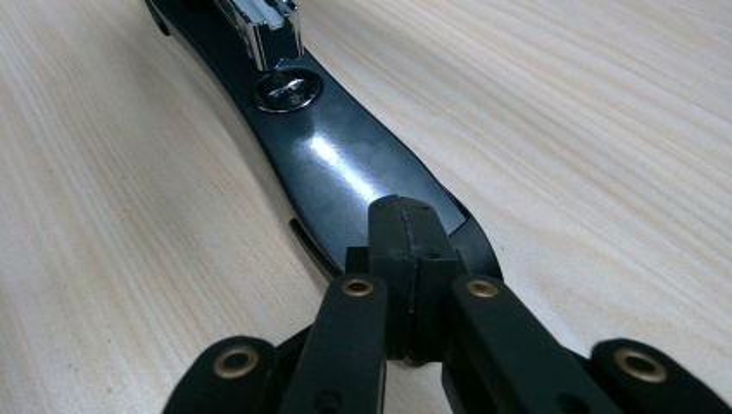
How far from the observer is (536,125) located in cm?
16.0

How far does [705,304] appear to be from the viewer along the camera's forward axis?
0.399ft

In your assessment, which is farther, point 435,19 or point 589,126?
point 435,19

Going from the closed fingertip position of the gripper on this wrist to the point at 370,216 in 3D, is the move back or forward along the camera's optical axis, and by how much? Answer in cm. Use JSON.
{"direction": "back", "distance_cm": 1.9}

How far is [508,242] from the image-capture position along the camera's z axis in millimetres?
132

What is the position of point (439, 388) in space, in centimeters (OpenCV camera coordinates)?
(2.1, 5.3, 10.8)

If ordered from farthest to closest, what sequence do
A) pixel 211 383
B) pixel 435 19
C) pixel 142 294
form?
pixel 435 19 → pixel 142 294 → pixel 211 383

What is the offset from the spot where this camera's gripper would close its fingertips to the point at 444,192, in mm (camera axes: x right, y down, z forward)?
(17, -11, 12)

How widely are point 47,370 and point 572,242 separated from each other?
17.1cm

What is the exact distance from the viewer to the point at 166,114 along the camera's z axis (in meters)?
0.16

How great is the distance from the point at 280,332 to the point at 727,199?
172 millimetres

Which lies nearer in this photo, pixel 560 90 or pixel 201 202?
pixel 201 202

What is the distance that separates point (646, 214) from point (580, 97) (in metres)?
0.06

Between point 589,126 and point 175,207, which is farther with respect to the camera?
point 589,126

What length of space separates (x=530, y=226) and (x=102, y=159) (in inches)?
6.52

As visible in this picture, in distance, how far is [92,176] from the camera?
0.14 m

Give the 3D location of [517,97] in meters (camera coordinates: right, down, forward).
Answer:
(0.068, -0.049, 0.168)

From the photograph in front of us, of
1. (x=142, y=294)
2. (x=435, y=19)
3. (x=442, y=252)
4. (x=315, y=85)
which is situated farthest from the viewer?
(x=435, y=19)

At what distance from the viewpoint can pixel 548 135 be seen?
157 millimetres

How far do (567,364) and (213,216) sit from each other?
119 millimetres

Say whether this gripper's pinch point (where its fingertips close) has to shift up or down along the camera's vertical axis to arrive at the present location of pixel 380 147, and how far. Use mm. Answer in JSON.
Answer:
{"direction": "up", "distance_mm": 28}

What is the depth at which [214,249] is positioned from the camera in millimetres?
129

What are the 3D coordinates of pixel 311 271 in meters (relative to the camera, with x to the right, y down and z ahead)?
(-0.018, 0.022, 0.125)

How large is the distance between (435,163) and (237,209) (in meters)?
0.08

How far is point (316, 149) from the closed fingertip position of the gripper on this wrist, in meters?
0.04

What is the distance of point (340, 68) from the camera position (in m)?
0.18

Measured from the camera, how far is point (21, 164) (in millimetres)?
145
